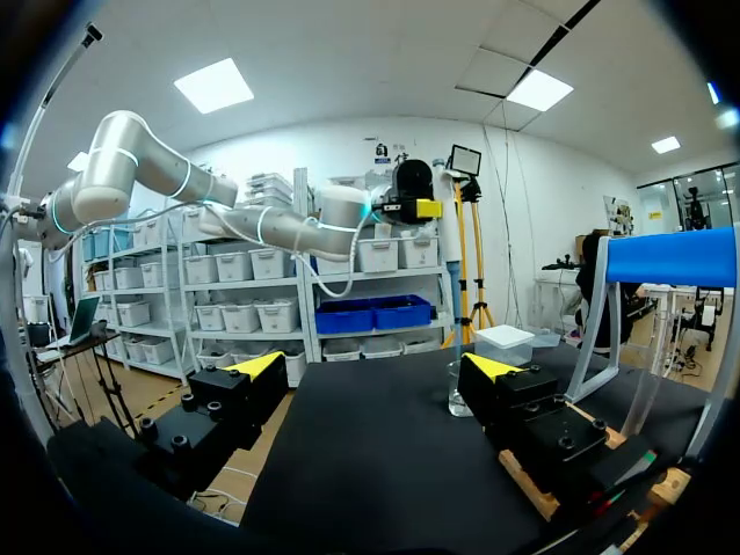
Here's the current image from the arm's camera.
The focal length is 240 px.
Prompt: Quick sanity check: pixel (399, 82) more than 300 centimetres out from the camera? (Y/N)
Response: N.

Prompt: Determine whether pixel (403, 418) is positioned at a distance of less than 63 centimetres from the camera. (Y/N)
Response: Y.

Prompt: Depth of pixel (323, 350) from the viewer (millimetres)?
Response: 1916 millimetres.

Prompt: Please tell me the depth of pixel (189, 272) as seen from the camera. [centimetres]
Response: 170.0 centimetres.

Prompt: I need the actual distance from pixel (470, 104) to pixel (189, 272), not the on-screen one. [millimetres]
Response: 3166 millimetres.

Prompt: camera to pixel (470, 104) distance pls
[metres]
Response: 1.934 metres.

